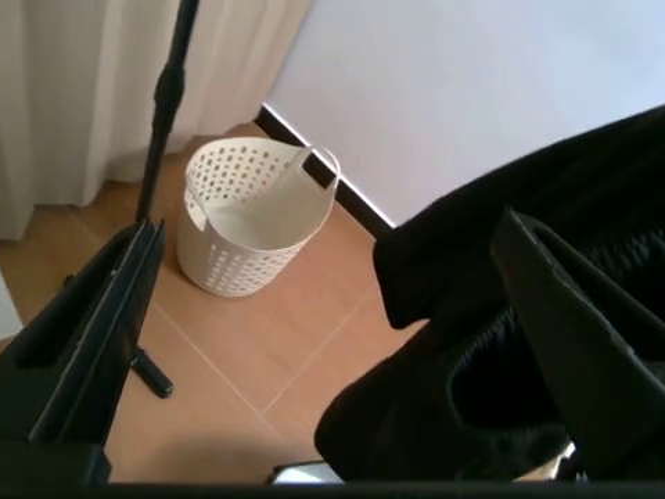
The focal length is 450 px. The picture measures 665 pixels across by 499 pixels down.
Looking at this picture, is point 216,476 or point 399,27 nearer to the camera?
point 216,476

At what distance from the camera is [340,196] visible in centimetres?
175.8

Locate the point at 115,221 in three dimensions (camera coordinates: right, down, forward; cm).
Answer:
(-64.5, -8.6, 130.0)

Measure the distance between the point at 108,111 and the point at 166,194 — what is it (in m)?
0.395

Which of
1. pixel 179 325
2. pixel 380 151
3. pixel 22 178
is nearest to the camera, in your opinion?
pixel 22 178

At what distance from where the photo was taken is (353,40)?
1.446 metres

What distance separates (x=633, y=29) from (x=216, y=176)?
3.573 feet

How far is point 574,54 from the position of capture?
116.5 centimetres

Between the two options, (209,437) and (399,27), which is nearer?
(209,437)

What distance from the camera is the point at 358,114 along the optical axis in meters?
1.567

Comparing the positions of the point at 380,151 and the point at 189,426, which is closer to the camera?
the point at 189,426

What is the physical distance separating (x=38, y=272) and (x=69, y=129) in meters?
0.387

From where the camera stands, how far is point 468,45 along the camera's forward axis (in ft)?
4.180

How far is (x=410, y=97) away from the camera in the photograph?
56.54 inches

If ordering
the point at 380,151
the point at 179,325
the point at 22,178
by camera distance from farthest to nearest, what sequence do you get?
the point at 380,151 → the point at 179,325 → the point at 22,178

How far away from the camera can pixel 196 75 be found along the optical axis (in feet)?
4.109

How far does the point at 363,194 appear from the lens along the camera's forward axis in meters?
1.716

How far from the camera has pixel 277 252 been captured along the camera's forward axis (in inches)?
43.39

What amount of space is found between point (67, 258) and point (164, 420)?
511 mm

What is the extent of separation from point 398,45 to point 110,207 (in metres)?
0.996

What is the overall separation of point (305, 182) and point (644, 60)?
0.863 m

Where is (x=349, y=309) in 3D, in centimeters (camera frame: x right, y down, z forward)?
(5.3, 19.6, 150.6)

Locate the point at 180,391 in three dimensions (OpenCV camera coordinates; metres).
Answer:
(-0.380, 0.354, 1.108)
